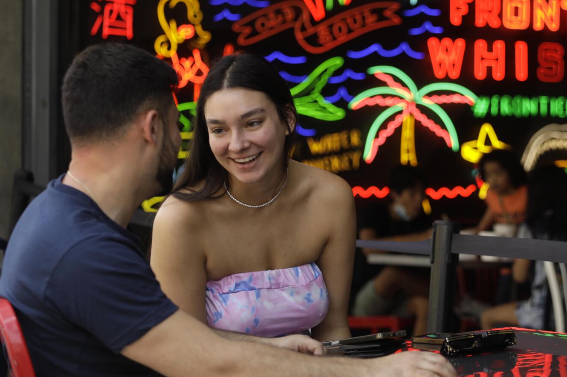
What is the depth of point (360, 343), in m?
1.948
